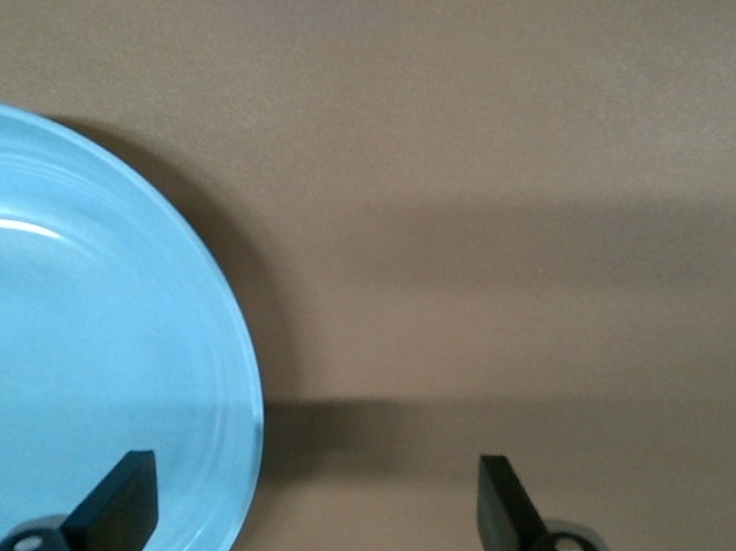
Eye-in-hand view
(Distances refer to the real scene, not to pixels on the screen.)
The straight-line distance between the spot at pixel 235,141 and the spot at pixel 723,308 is 180 millimetres.
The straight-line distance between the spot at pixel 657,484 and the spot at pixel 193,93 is 219 millimetres.
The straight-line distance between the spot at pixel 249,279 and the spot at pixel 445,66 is 98 millimetres.
